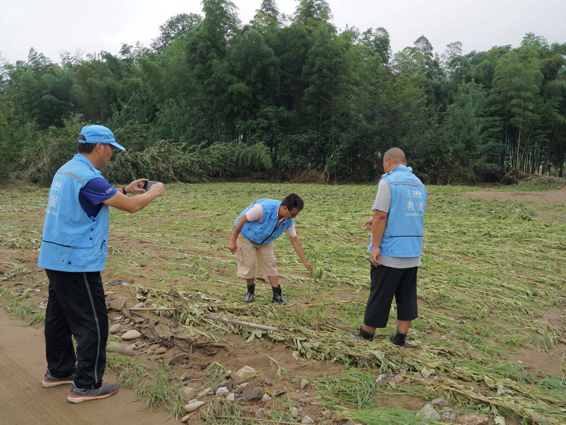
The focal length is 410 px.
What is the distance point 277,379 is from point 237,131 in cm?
2048

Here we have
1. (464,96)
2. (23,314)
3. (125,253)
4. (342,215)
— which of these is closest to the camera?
(23,314)

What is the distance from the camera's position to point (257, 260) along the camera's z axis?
14.5ft

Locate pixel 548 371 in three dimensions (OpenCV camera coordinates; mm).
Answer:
(2074, 1241, 3198)

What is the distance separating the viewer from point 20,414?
2369 mm

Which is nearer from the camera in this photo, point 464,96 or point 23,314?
point 23,314

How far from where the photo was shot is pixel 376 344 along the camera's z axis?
10.5 ft

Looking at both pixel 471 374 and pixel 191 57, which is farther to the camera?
pixel 191 57

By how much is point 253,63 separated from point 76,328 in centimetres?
1928

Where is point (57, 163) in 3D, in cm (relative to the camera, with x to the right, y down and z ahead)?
(-890, -192, 1604)

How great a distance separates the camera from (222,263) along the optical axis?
560cm

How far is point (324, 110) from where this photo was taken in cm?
2113

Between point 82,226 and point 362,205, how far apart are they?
8948 mm

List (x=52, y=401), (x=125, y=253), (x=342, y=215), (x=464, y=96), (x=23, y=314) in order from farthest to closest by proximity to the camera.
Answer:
(x=464, y=96) > (x=342, y=215) > (x=125, y=253) > (x=23, y=314) > (x=52, y=401)

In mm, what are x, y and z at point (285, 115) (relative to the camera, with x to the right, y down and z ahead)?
(154, -4993, 21111)

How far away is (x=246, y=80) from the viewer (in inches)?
805

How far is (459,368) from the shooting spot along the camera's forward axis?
292 centimetres

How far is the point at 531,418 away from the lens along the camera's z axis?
2343mm

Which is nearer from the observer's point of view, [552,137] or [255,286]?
[255,286]

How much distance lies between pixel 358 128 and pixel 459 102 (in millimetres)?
6985

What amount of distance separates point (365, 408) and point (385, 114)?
62.0 ft

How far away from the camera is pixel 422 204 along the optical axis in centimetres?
325

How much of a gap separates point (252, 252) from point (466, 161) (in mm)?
21227
